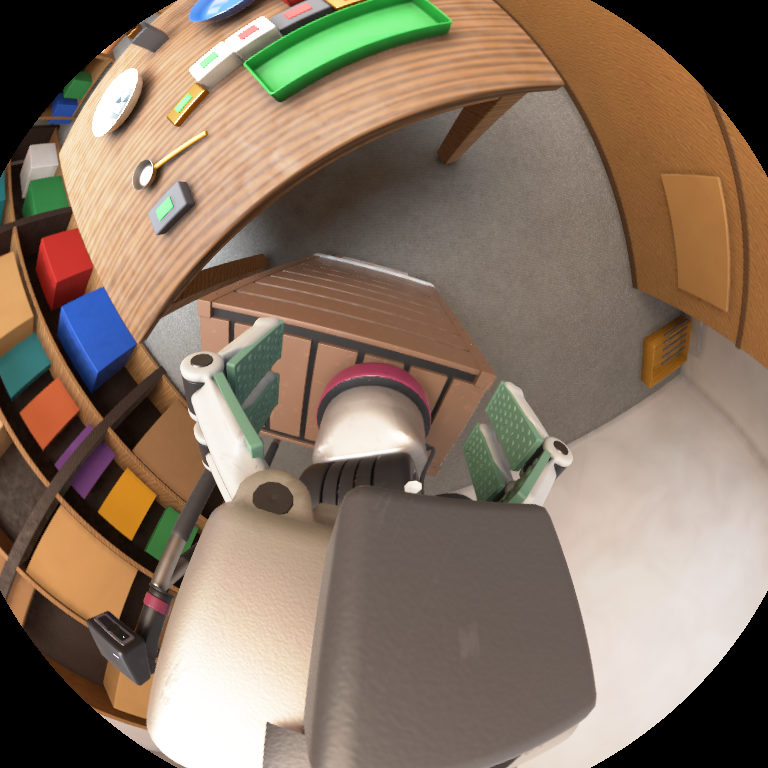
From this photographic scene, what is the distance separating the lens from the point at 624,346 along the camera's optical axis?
120.8 centimetres

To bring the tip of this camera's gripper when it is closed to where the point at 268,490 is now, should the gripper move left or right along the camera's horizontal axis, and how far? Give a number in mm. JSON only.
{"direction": "left", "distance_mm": 24}

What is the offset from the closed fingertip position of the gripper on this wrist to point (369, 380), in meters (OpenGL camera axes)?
(-0.020, 0.009, -0.218)

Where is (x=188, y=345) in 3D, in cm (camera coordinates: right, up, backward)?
(-122.1, 24.0, -131.4)

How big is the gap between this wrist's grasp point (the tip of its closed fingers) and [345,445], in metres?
0.196

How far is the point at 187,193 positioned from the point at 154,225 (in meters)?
0.093

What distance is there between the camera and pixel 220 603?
0.024 meters

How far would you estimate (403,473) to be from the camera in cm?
23.3

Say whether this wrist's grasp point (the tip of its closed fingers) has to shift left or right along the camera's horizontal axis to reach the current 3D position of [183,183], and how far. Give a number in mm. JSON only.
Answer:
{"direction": "left", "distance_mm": 356}

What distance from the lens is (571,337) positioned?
121.6 cm

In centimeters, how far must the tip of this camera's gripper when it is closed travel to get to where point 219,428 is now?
8.9

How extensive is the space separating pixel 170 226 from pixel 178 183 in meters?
0.088

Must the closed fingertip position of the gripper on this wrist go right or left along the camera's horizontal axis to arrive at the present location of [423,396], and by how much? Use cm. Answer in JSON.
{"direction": "right", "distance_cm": 5.6}

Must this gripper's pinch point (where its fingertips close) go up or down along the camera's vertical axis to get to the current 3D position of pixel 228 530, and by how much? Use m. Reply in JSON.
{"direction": "down", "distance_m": 0.021}

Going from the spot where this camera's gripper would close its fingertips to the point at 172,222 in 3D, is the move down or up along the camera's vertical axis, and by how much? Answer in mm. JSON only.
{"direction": "up", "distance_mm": 302}

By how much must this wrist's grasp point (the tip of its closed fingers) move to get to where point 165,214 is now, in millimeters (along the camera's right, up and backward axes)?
(-392, 308, -147)

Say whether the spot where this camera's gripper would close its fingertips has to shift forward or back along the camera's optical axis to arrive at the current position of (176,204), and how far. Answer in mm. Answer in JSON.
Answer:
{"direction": "forward", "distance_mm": 143}

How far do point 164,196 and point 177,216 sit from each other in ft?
0.179

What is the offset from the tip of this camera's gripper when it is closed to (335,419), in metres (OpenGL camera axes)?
(-0.063, -0.041, -0.195)

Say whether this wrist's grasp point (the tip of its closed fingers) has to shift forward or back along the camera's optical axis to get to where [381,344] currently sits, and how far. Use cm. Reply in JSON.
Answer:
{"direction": "forward", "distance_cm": 24.0}
